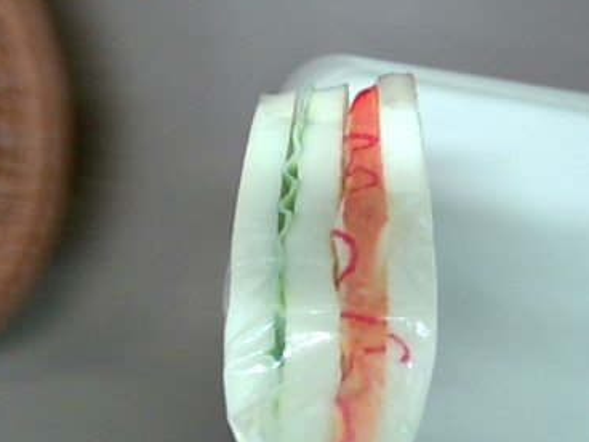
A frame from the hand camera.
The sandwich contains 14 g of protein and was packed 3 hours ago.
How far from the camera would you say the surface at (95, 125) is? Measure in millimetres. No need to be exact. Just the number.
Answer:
348
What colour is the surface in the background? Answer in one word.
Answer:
Grey
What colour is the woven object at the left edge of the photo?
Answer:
The woven object at the left edge is brown.
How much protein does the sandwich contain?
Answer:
14 g of protein
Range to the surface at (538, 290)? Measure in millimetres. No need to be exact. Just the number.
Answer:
327
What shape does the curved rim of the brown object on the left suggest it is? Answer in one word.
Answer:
Round
